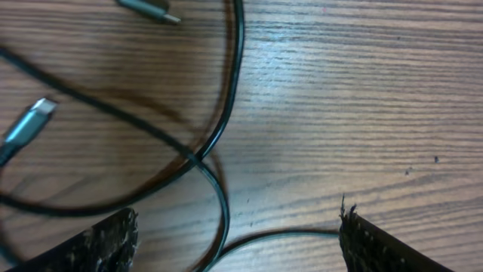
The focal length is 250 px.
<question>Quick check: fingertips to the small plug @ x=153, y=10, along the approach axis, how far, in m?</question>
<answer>~0.067m</answer>
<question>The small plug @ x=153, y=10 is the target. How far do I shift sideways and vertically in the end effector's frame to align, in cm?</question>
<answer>4.4cm to the left / 7.5cm up</answer>
